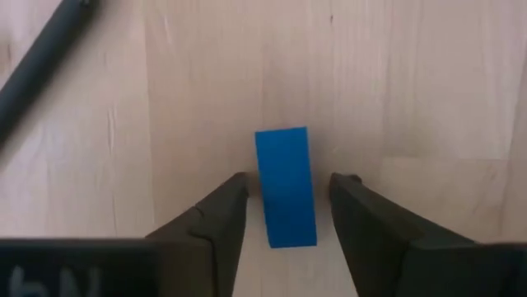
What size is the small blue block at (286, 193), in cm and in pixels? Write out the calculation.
Real span ≈ 4.0 cm
Edges: (280, 130), (291, 246)
Span in pixels = √((291 - 280)² + (246 - 130)²) = 117 px
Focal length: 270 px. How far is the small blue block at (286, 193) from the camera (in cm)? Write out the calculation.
Depth = focal length × real span / span in pixels = 270 × 4.0 / 117 = 9.2 cm
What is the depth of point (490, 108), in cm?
8.6
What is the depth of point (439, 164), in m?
0.091
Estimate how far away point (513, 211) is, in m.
0.091
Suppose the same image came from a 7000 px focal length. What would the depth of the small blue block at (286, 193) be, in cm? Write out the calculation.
Depth = focal length × real span / span in pixels = 7000 × 4.0 / 117 = 239.3 cm
